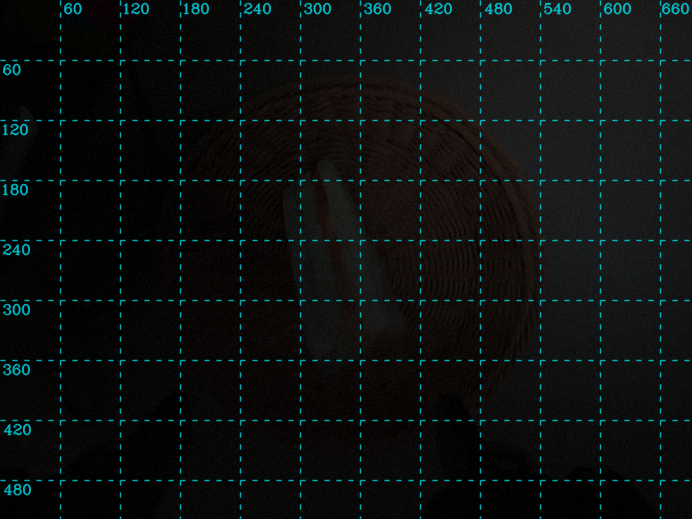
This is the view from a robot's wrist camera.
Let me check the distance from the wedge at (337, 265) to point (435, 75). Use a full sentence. Between the wedge at (337, 265) and point (435, 75), the distance is 7.2 inches.
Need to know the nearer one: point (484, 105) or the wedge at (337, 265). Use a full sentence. Between point (484, 105) and the wedge at (337, 265), the one that comes first in depth is the wedge at (337, 265).
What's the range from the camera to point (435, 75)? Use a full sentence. In this image, the depth of point (435, 75) is roughly 13.1 inches.
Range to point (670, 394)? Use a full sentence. Measured from the camera, point (670, 394) is 14.9 inches away.
